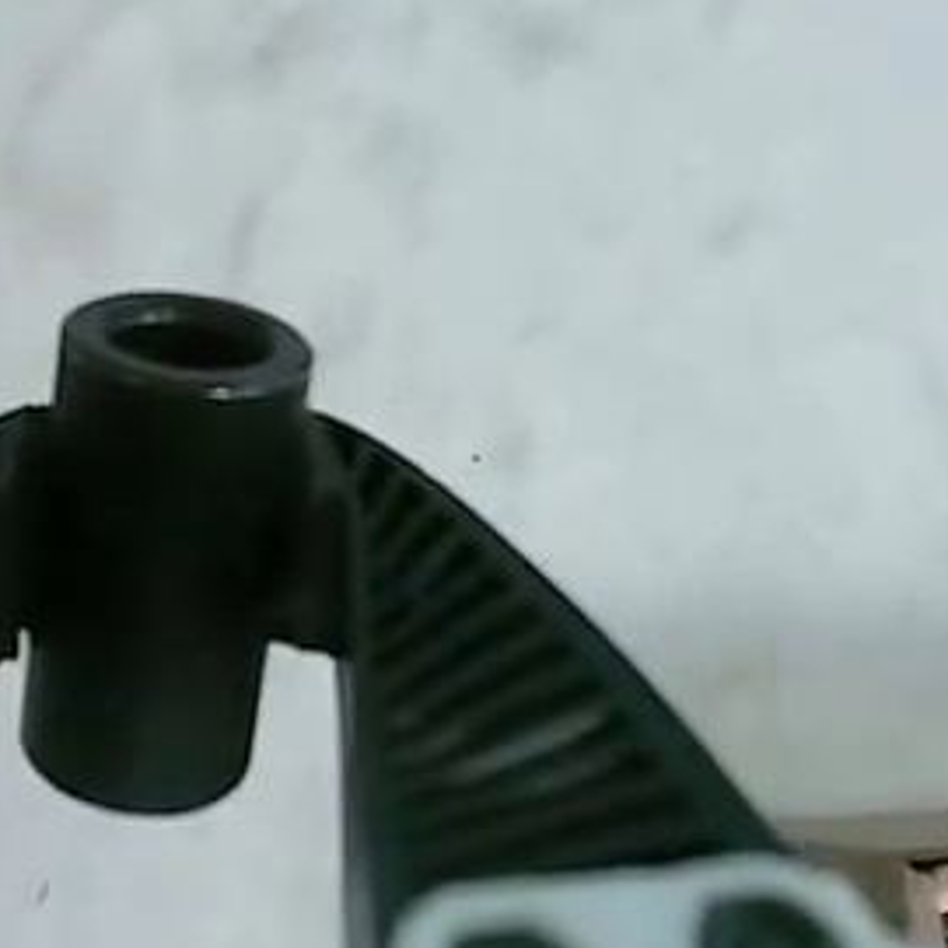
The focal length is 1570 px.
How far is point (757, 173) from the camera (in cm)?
26.1
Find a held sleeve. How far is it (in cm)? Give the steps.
Pixel: (162, 575)
Opposite edges: (176, 814), (189, 296)
Size in the image = √((189 − 176)² + (814 − 296)²) = 518 px
Actual size ≈ 4.3 cm
Depth = focal length × actual size / size in the image = 1570 × 4.3 / 518 = 13.0 cm
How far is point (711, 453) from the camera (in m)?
0.24
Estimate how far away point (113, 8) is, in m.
0.24
